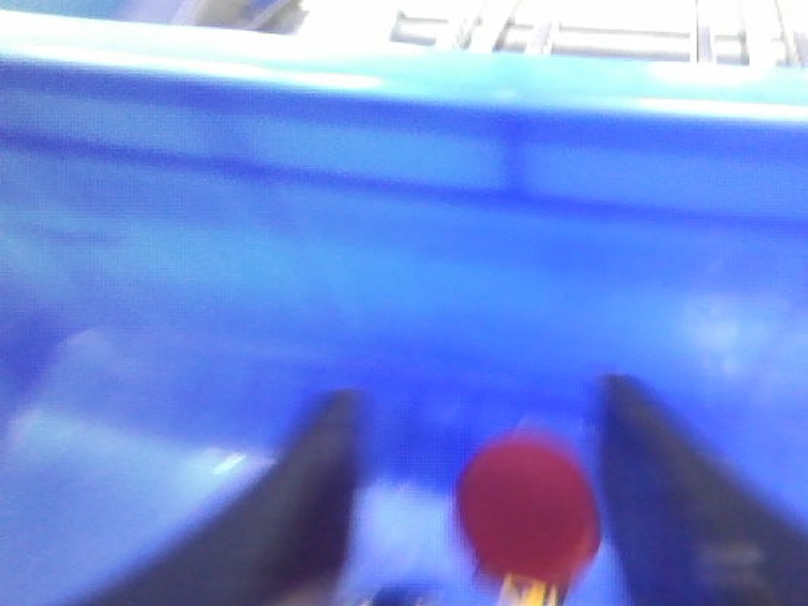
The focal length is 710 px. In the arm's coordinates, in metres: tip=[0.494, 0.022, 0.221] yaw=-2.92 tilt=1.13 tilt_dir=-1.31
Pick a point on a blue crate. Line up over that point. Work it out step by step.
Blue crate: at (252, 224)
Going straight down, the gripper lands at: (512, 585)
Error right in the image ≈ -0.061 m
Error up in the image ≈ 0.080 m
Image right, in the arm's axes = (cos(yaw), sin(yaw)) = (cos(-2.92), sin(-2.92)) = (-0.976, -0.220)
Image up, in the arm's axes = (-sin(yaw), cos(yaw)) = (0.220, -0.976)
Move = error right × image right + error up × image up = -0.061 × (-0.976, -0.220) + 0.080 × (0.220, -0.976) = (0.077, -0.065) m
New position = tip + move = (0.494, 0.022) + (0.077, -0.065) = (0.571, -0.043) m
Length of the move = √(0.077² + (-0.065)²) = 0.101 m
Lined up to begin with (within 0.02 m)? 0.101 ≥ 0.02, so no
